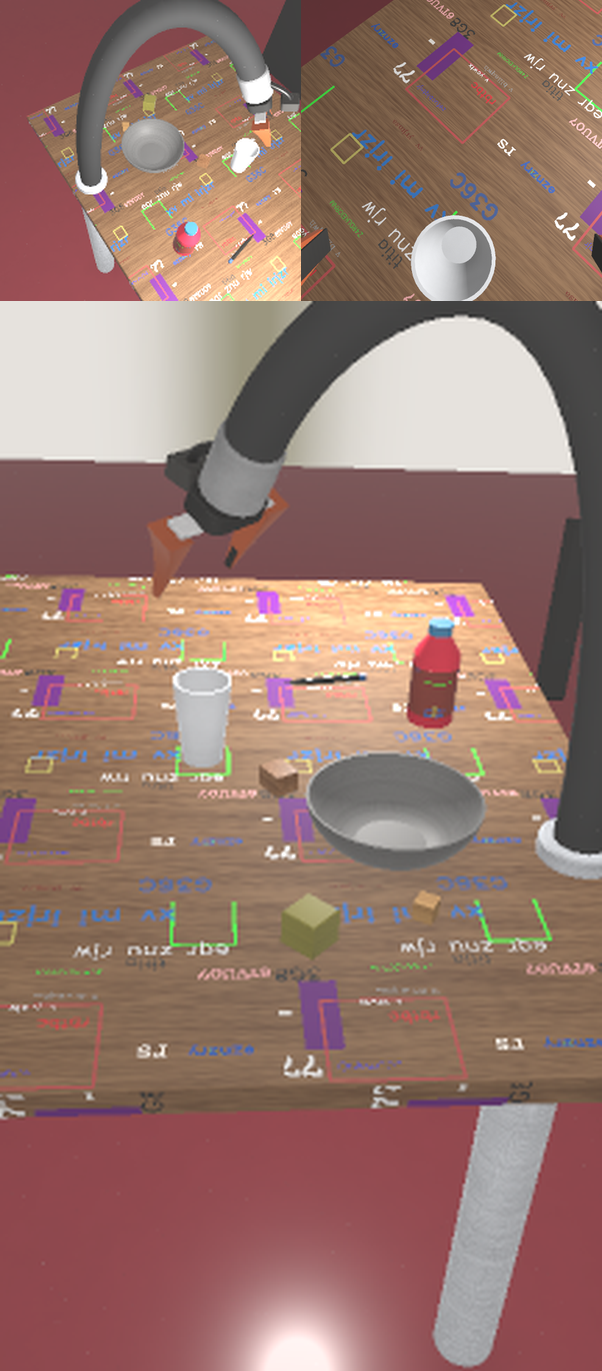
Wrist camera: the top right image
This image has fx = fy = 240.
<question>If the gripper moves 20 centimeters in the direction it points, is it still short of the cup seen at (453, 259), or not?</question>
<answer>no</answer>
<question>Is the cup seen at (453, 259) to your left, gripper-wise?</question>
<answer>yes</answer>
